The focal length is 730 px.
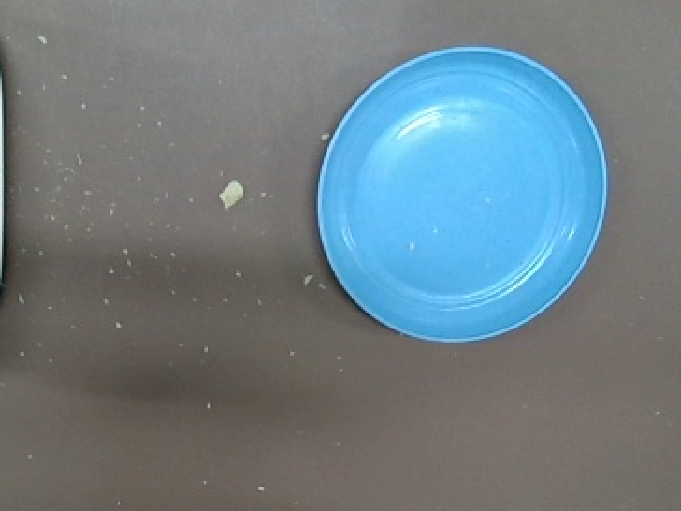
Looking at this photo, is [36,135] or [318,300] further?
[318,300]

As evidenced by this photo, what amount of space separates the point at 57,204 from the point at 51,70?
0.290 feet

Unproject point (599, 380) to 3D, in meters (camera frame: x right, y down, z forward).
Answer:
(0.197, 0.096, 0.567)

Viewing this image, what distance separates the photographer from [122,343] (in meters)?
0.509

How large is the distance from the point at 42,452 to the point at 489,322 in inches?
13.51

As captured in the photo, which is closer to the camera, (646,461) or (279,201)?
(279,201)

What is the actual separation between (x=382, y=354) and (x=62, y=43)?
1.009ft

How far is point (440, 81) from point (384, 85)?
0.127 ft

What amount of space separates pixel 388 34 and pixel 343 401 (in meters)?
0.261

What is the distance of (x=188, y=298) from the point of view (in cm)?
51.0

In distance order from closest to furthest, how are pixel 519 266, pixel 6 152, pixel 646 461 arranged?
pixel 6 152 → pixel 519 266 → pixel 646 461

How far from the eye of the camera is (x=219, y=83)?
48.6cm

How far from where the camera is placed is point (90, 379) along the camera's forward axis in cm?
51.0

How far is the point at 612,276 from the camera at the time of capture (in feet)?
1.812

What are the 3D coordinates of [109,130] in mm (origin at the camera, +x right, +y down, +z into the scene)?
(-155, -84, 481)

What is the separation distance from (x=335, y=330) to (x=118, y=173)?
0.621 feet

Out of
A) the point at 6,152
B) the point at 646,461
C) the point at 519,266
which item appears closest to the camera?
the point at 6,152

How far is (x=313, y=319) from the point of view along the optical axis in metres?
0.526

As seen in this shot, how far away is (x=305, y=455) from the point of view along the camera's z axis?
1.791ft

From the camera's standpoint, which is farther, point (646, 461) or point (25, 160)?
point (646, 461)

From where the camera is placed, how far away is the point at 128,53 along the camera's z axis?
474mm

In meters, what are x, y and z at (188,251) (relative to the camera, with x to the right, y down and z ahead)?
(-0.107, -0.003, 0.504)

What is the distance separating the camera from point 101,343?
0.507m
